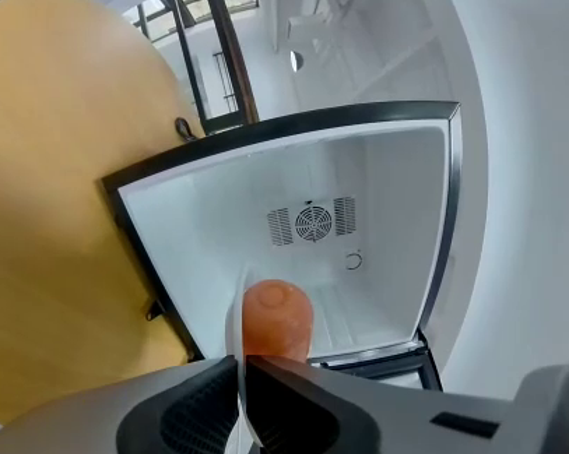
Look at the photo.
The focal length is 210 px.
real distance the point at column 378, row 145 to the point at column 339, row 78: 417.9 centimetres
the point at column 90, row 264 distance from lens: 18.8 centimetres
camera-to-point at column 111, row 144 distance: 26.2 centimetres
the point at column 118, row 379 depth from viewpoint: 17.5 centimetres
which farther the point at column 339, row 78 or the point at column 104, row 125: the point at column 339, row 78
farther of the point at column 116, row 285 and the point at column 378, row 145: the point at column 378, row 145
